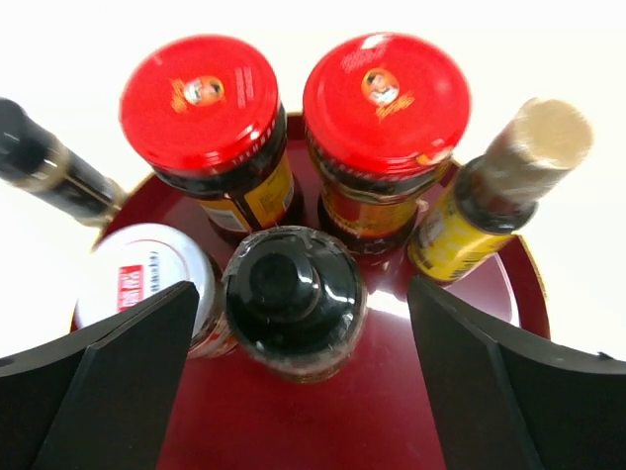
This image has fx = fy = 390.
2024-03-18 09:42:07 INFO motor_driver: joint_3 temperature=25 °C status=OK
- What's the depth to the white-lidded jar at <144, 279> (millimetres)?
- Somewhere near 174 mm.
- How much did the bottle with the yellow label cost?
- Can't tell from the photo.
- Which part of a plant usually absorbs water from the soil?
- The roots
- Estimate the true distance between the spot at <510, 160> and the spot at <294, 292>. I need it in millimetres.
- 83 mm
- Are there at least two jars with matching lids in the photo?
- Yes, there are.
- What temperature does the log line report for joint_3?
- 25 °C
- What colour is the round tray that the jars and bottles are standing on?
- The round tray is dark red.
